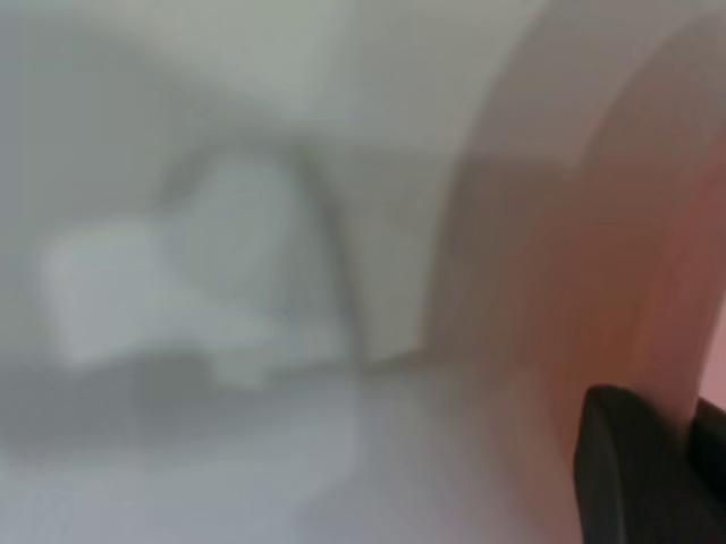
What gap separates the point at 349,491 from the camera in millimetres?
137

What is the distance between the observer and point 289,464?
0.423ft

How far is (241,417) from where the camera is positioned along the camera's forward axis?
4.82 inches

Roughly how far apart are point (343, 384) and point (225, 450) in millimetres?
25

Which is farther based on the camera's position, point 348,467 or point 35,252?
point 348,467

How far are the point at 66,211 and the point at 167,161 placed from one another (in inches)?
0.66

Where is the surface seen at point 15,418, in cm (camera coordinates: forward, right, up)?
(10.2, -5.2, -2.0)

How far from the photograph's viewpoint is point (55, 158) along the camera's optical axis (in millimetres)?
102

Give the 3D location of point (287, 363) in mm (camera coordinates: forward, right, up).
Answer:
(126, -15, -15)

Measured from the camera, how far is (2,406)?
101mm

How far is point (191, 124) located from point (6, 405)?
0.05 meters

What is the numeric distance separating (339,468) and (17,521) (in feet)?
0.18

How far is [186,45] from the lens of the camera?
110mm

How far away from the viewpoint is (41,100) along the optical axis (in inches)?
3.90

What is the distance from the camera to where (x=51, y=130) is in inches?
3.98

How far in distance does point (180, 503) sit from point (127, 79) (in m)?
0.07

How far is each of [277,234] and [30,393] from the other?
0.04 meters

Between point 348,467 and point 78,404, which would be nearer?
point 78,404

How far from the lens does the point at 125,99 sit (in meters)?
0.11

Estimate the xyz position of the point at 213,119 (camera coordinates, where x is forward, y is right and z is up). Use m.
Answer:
(0.111, -0.025, 0.026)

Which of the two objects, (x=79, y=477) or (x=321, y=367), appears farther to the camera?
(x=321, y=367)
